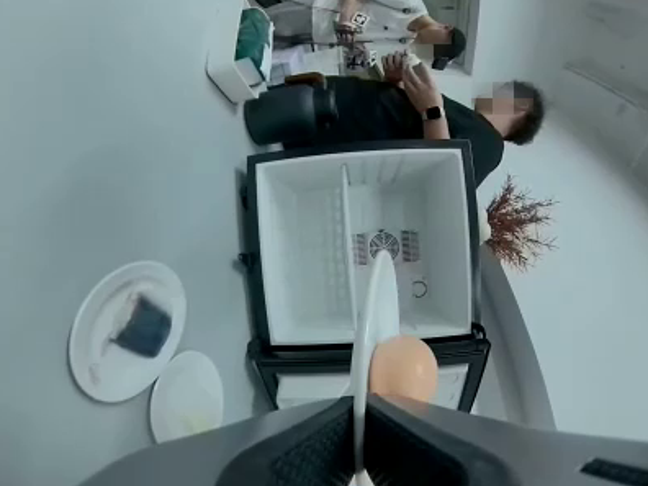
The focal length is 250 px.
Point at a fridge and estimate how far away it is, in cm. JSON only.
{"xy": [323, 210], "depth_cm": 67.1}
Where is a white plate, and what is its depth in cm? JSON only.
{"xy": [189, 390], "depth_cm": 28.7}
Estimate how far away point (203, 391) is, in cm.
31.6
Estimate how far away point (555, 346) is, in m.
0.61
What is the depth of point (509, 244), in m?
0.58
